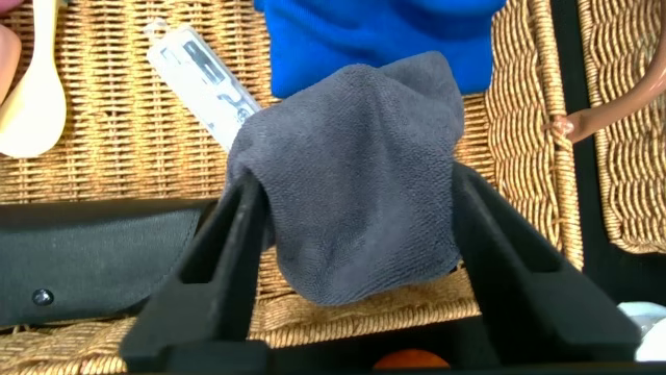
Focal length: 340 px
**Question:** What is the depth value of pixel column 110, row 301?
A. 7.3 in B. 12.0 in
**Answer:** A

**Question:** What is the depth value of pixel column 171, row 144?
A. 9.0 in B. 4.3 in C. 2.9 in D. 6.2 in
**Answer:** A

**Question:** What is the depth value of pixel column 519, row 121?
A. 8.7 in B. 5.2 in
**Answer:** A

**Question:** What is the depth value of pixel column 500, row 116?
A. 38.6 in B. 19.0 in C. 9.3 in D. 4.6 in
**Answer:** C

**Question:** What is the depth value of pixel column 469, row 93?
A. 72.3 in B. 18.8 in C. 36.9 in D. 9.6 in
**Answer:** D

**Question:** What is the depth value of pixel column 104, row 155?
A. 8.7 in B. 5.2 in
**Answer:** A

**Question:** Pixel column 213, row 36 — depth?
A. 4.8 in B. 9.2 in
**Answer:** B

